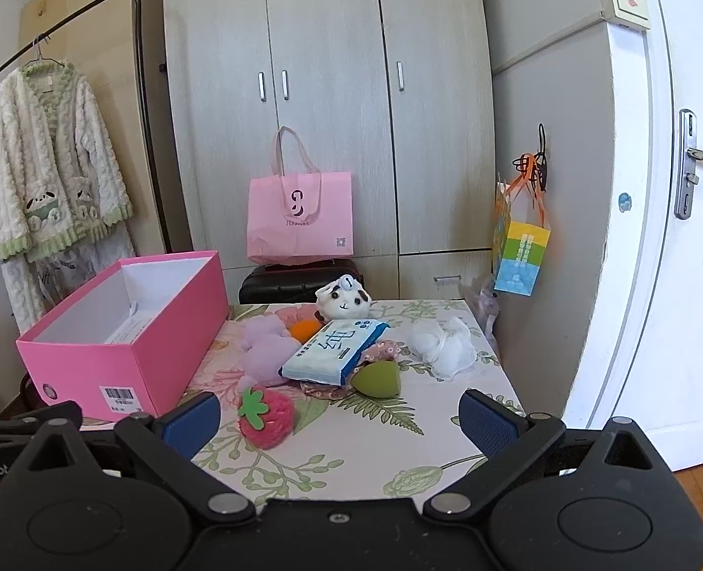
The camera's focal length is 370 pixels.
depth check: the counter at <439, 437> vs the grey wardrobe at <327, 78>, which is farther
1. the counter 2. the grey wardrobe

2.

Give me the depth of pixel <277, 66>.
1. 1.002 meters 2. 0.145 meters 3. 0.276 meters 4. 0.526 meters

1.

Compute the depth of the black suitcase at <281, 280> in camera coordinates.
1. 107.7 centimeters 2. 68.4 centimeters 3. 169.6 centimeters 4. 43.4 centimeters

1.

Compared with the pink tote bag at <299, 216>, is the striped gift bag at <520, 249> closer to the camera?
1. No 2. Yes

2.

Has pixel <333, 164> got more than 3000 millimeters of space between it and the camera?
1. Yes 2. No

2.

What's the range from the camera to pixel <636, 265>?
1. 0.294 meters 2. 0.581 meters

2.

